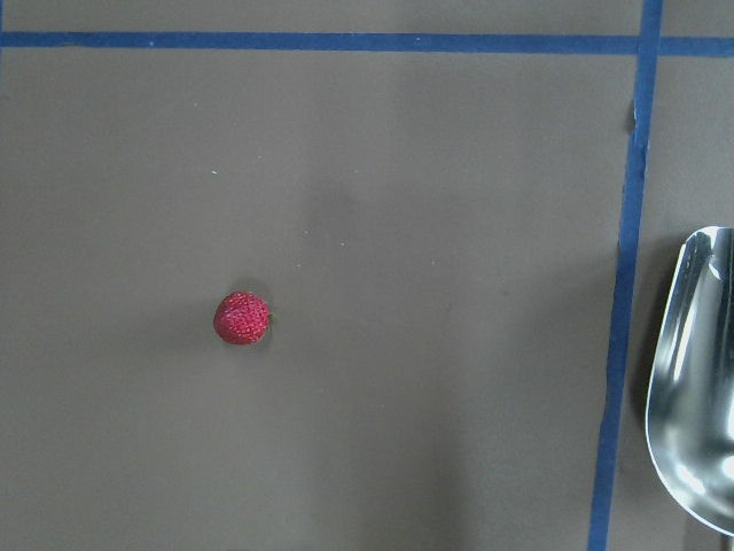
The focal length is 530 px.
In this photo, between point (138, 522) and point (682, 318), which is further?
point (138, 522)

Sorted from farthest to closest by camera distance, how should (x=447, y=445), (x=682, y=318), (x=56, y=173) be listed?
1. (x=56, y=173)
2. (x=447, y=445)
3. (x=682, y=318)

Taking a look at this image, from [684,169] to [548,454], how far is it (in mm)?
170

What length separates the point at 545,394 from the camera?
0.971ft

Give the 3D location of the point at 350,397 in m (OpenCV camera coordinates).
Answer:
(-0.011, 0.073, 0.314)

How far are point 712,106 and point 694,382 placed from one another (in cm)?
14.4

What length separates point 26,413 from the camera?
350 millimetres

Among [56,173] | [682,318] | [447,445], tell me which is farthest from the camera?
[56,173]

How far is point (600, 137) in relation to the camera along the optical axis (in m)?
0.285

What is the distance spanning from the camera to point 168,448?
33.5cm

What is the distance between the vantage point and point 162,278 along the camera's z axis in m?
0.330

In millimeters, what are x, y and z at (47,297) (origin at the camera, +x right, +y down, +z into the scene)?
(-208, 16, 344)

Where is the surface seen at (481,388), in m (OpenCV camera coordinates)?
(0.064, 0.065, 0.302)

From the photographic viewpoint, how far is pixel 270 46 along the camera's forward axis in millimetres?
312

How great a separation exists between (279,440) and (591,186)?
232 millimetres

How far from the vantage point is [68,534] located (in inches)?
13.75

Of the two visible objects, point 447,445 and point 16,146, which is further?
point 16,146

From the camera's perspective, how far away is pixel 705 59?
0.902ft

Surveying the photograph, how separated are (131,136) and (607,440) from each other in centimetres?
33.2

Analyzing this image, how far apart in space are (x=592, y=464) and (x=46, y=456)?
0.342m

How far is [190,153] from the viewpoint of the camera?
1.061 ft

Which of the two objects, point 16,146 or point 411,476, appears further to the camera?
point 16,146

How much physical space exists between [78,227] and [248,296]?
0.128 m
